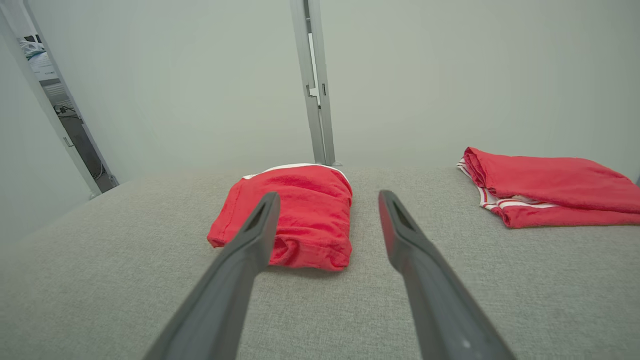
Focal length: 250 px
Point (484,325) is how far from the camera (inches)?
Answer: 2.2 inches, roughly.
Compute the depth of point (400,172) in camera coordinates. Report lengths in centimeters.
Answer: It's about 45.6 centimeters away.
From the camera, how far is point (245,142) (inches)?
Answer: Somewhere near 36.2 inches.
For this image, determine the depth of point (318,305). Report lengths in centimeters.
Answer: The depth is 23.3 centimeters.
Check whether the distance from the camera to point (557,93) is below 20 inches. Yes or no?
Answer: no
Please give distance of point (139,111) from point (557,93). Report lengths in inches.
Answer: About 54.7 inches, straight-line.
